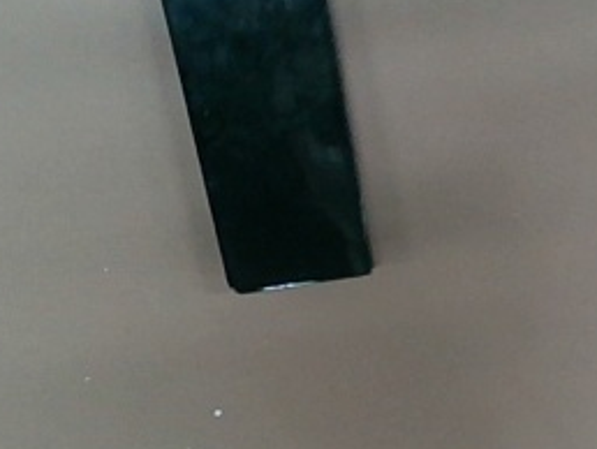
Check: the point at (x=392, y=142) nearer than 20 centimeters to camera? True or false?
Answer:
False
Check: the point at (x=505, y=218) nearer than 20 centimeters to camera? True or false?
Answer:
False
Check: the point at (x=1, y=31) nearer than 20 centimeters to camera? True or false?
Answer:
False
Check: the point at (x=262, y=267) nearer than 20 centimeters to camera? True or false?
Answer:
False
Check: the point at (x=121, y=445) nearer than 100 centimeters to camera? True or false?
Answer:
True
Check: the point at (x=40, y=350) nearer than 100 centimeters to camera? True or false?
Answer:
True
